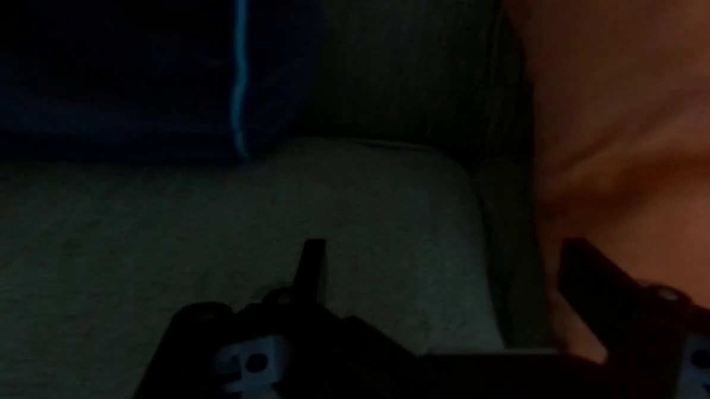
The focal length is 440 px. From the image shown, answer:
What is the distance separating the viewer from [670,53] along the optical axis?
0.201 meters

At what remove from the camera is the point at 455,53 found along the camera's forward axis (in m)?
0.336

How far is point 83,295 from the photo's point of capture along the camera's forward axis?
181 mm

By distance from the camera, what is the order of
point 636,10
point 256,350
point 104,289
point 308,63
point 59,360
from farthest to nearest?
point 308,63 → point 636,10 → point 104,289 → point 59,360 → point 256,350

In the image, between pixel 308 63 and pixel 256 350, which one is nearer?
pixel 256 350

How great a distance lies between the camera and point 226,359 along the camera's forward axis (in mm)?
104

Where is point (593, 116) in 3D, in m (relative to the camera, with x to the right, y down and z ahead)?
(0.123, -0.043, 0.222)

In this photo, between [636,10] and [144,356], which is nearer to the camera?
[144,356]

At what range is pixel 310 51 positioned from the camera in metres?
0.245

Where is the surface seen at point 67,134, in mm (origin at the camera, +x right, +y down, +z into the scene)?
(-140, -32, 215)

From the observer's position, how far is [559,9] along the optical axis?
22.6cm

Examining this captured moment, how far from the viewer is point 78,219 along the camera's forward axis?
0.209 meters

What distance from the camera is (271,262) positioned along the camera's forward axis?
0.699 feet

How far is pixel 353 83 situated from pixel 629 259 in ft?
0.730

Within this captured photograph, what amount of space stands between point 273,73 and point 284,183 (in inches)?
2.57

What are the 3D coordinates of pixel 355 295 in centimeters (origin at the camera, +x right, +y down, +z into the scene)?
(0.0, 4.6, 21.1)

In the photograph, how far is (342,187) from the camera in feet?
0.882

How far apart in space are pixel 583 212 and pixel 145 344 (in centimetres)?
21.5

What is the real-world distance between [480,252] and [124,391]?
198 millimetres

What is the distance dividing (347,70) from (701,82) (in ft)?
0.722

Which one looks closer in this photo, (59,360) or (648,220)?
(59,360)

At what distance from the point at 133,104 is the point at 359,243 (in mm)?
128

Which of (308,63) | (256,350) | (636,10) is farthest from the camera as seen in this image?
(308,63)
